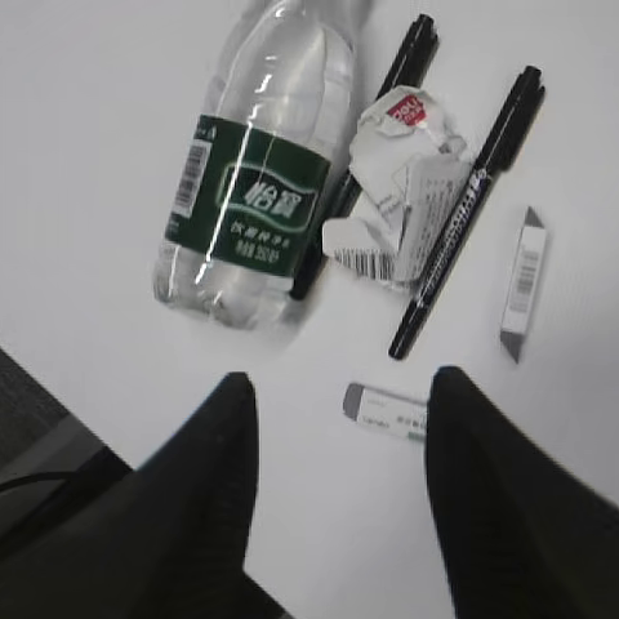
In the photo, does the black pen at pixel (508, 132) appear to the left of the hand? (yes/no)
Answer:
No
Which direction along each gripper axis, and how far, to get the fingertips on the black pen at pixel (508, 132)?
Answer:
2.9 inches right, 0.8 inches up, 6.8 inches forward
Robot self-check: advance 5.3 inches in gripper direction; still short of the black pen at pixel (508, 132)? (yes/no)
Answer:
Yes
